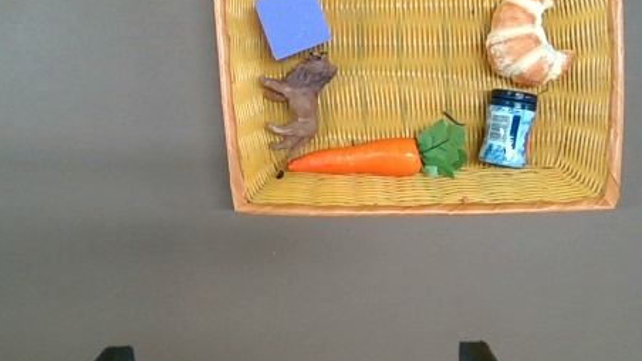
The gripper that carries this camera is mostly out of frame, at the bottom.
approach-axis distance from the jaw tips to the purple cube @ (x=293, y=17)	38.6 centimeters
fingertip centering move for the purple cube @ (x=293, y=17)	left: 2.7 centimeters, then up: 14.5 centimeters
